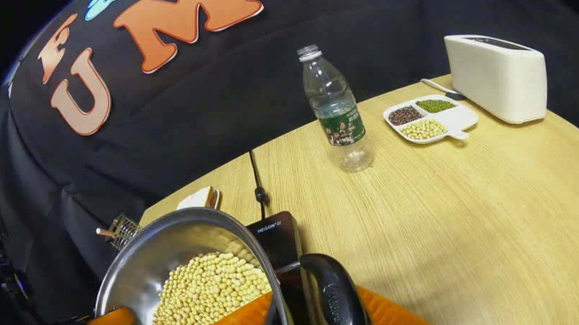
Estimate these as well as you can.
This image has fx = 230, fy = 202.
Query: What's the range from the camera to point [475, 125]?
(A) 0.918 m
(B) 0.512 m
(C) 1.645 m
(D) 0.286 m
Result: D
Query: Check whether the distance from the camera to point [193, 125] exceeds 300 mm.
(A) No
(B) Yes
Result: B
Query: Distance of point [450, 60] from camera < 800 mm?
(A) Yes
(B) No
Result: A
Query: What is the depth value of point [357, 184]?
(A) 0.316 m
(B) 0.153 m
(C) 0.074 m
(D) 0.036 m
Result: A
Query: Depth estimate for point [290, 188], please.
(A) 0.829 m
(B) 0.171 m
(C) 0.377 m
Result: C
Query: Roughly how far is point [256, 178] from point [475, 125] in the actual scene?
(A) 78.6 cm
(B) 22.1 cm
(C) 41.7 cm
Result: C
